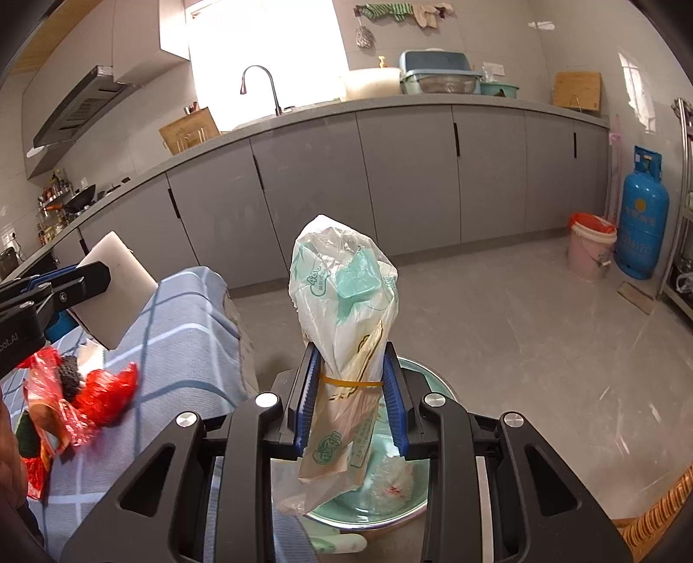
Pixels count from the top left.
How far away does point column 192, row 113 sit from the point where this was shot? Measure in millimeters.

1104 millimeters

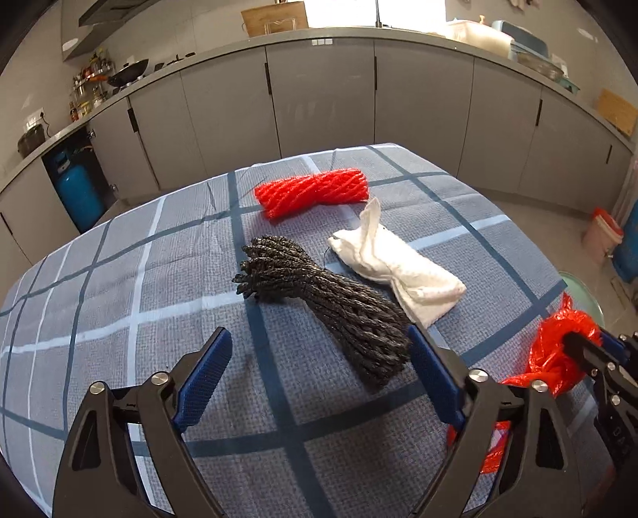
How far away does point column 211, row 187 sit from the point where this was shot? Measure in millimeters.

284 millimeters

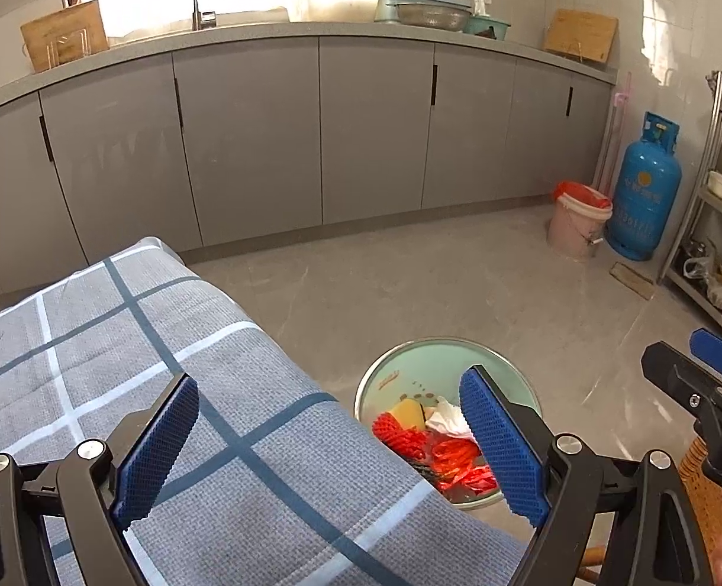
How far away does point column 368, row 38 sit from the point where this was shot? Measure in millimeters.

918 millimeters

